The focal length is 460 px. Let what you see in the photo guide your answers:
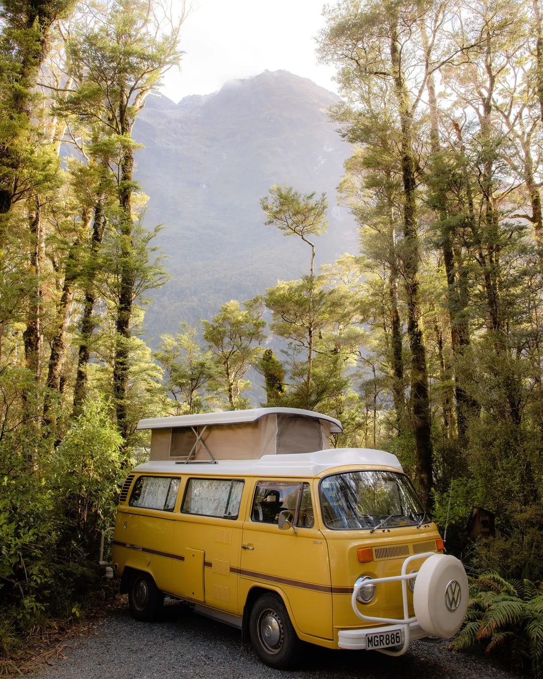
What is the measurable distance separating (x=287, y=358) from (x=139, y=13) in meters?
15.2

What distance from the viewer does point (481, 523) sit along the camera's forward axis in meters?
7.72

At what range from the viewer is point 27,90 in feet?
34.7

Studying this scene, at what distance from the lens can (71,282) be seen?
51.2ft

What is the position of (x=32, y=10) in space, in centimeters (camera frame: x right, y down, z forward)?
(-605, -835, 1166)

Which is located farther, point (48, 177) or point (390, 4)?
point (390, 4)

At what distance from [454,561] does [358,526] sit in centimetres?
87

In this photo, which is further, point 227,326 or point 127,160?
point 227,326

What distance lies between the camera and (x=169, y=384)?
21516 millimetres

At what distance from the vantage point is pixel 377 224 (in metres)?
15.5

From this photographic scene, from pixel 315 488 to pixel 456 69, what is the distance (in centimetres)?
1905

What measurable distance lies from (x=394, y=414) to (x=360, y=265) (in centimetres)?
601

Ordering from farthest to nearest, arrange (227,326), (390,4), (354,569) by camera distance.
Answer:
(227,326) > (390,4) > (354,569)

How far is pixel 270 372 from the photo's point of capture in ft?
63.1

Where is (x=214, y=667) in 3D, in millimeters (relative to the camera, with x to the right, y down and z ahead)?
(-580, 3362, 4719)

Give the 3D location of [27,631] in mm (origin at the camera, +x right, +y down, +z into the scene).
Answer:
(-2920, 3505, 5512)

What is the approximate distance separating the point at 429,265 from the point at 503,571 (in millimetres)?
15646

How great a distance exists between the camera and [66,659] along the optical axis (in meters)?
5.05

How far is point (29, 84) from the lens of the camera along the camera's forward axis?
35.9ft

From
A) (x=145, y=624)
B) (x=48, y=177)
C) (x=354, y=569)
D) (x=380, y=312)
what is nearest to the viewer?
(x=354, y=569)

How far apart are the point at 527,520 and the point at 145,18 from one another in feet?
65.1

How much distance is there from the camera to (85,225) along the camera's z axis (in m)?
17.9
